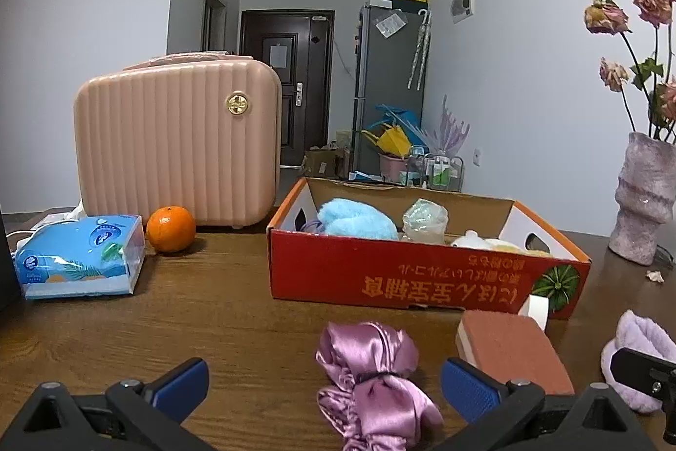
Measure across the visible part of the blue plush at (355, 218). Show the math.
Physical size ≈ 7.8 cm
Edges: (317, 214), (393, 223)
Size in the image = √((393 - 317)² + (223 - 214)²) = 77 px
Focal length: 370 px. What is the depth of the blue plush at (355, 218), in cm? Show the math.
Distance from the camera = focal length × physical size / size in the image = 370 × 7.8 / 77 = 37.5 cm
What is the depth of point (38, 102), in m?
2.114
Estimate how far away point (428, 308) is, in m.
0.344
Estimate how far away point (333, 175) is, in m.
4.181
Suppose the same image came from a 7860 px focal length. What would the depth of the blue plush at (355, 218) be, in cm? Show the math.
Distance from the camera = focal length × physical size / size in the image = 7860 × 7.8 / 77 = 796.2 cm
